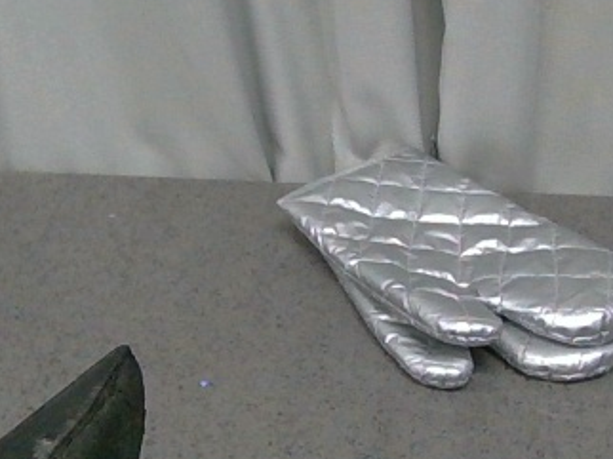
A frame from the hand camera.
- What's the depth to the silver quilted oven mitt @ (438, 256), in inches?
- Roughly 22.1 inches from the viewpoint.
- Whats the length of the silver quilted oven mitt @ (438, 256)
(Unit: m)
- Roughly 0.278 metres at its longest.
